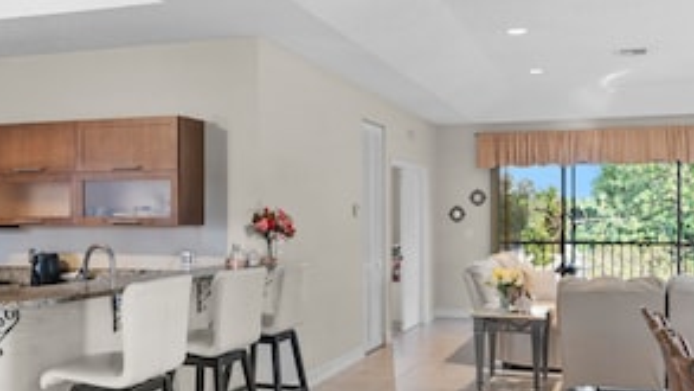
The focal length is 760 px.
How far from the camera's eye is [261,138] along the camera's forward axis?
5194 mm

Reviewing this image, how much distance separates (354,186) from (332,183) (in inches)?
21.0

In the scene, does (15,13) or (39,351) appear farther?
(15,13)

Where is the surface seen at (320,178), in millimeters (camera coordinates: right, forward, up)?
(-202, 6086, 129)

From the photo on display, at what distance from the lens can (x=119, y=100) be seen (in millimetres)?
5569

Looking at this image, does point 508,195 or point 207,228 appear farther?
point 508,195

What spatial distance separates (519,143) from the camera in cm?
979

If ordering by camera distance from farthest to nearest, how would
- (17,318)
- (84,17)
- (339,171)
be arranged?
(339,171)
(84,17)
(17,318)

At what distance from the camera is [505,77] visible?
737 centimetres

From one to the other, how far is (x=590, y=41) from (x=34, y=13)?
402cm

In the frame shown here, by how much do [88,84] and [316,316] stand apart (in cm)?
242

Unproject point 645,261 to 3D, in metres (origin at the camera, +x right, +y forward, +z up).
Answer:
(3.81, 9.49, -0.85)

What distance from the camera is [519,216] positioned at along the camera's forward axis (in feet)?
32.8

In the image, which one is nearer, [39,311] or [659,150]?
[39,311]

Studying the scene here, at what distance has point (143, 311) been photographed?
3.04m

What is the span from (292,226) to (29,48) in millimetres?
2310

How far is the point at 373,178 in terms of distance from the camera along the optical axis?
756cm

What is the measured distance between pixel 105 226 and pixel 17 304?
8.05ft

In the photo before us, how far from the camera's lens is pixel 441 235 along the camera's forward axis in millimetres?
10224

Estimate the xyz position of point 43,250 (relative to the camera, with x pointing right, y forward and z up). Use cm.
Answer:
(-231, 589, -42)

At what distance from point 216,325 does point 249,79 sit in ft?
6.58

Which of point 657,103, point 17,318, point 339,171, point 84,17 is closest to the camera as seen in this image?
point 17,318

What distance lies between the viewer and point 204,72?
5.33 metres
